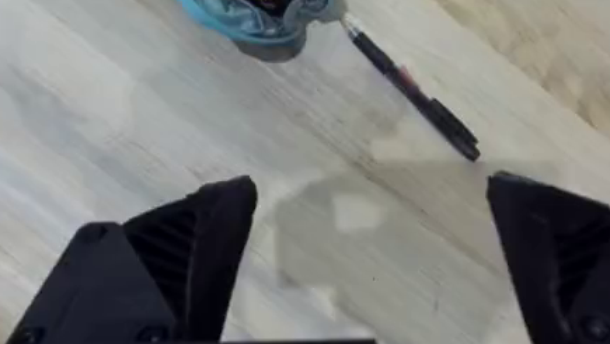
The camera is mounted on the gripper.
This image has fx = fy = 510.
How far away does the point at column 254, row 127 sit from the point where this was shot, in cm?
About 38.8 cm.
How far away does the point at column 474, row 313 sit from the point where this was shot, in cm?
About 37.9 cm.
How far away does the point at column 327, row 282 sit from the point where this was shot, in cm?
About 38.7 cm.
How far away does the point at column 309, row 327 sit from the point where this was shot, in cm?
About 39.0 cm.
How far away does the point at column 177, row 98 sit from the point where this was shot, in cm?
About 39.2 cm.
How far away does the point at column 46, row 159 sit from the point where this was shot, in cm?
About 40.1 cm.
